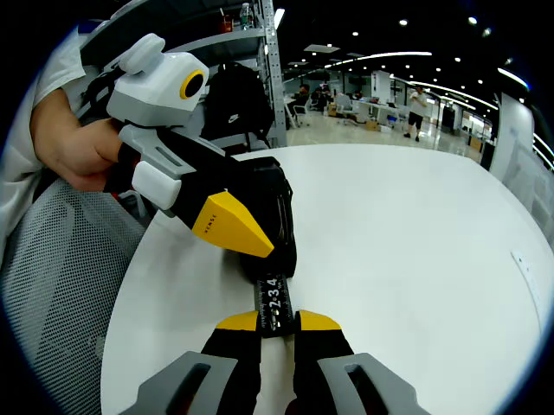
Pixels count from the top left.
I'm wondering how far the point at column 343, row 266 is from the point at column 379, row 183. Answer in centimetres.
approx. 20.4 centimetres
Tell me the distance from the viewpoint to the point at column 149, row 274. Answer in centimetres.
approx. 17.4 centimetres
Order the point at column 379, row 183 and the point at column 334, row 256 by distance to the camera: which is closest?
the point at column 334, row 256
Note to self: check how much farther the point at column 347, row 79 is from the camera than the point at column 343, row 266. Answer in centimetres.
approx. 420.5 centimetres
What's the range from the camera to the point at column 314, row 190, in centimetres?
approx. 28.7 centimetres
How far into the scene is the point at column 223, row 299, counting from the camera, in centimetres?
approx. 15.1 centimetres
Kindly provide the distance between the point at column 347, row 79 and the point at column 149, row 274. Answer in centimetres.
approx. 665.4 centimetres
